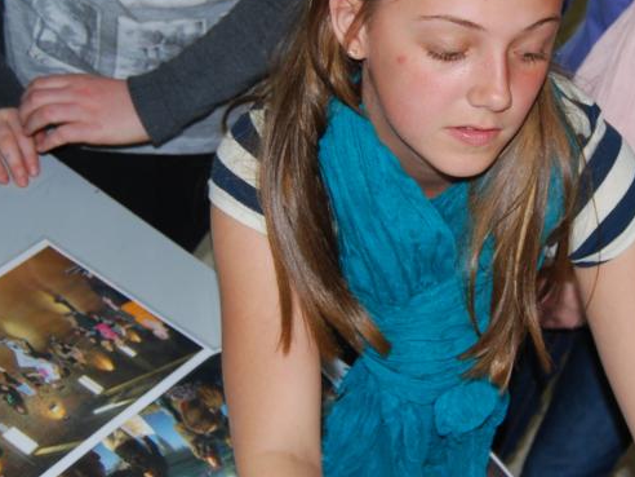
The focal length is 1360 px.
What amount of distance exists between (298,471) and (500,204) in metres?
0.35

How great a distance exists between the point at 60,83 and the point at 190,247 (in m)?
0.41

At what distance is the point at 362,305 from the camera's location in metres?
1.48

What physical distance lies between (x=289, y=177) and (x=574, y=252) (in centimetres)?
33

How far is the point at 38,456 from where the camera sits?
1.51 metres

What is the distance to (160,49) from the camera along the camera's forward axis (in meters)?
1.88

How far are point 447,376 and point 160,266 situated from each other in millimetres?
420

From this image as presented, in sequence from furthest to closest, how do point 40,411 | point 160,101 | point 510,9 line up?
point 160,101 → point 40,411 → point 510,9

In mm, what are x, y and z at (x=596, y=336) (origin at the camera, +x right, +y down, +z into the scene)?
(315, 111, 1527)

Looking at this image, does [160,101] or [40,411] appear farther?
[160,101]

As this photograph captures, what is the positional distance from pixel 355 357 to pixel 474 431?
18 centimetres

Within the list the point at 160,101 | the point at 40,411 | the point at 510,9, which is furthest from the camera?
the point at 160,101

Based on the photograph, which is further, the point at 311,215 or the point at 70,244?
the point at 70,244

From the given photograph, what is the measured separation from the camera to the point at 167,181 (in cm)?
201

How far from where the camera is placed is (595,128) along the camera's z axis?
1.50 meters

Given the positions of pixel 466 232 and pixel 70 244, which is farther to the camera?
pixel 70 244

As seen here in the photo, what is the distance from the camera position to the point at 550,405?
84.9 inches

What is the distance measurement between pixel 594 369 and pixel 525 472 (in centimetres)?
25

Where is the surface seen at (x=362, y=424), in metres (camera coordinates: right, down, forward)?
(0.05, 0.20, 1.52)

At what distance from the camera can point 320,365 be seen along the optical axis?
59.2 inches

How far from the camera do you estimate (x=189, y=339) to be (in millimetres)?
1646

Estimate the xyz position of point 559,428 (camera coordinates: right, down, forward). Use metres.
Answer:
(0.37, 0.29, 2.10)

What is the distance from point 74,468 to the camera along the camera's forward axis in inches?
59.3
